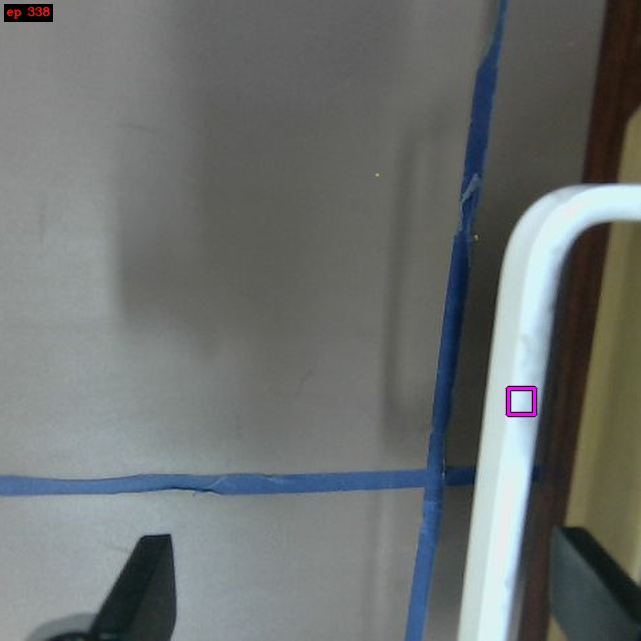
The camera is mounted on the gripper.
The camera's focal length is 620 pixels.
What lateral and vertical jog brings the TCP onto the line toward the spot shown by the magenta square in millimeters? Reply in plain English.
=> Needs 35 mm right and 42 mm up to point at the spot shown by the magenta square.
